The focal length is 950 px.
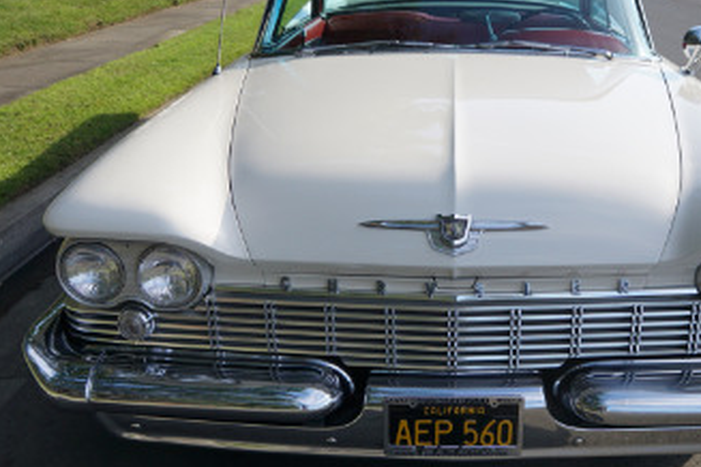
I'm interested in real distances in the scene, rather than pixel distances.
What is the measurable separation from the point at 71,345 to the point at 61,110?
531cm

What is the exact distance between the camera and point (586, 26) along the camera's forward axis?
3.95 metres

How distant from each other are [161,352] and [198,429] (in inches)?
9.0

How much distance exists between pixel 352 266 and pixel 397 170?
0.33 metres

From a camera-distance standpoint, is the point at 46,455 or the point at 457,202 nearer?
the point at 457,202

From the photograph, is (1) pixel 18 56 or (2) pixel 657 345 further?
(1) pixel 18 56

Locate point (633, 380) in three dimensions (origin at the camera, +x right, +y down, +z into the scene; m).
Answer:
(0.71, 0.37, 2.34)

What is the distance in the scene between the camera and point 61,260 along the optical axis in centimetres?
254

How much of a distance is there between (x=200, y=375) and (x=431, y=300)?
62 centimetres

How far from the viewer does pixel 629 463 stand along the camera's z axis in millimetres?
2899

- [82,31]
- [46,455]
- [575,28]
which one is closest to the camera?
[46,455]

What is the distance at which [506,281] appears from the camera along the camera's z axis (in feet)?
7.74

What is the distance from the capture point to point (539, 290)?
2360mm

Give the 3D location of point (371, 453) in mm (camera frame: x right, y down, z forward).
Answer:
(56, 549, 2397)

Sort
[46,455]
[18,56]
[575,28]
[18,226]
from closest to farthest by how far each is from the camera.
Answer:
[46,455], [575,28], [18,226], [18,56]

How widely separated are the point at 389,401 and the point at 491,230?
492 mm

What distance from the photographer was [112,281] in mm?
2524

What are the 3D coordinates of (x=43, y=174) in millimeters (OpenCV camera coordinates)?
(-1778, -347, 5770)

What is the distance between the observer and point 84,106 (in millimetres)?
7824

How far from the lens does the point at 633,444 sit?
2359 mm

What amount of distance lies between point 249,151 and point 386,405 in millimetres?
895

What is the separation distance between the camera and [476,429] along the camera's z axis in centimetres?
232

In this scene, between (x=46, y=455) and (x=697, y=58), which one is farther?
(x=697, y=58)
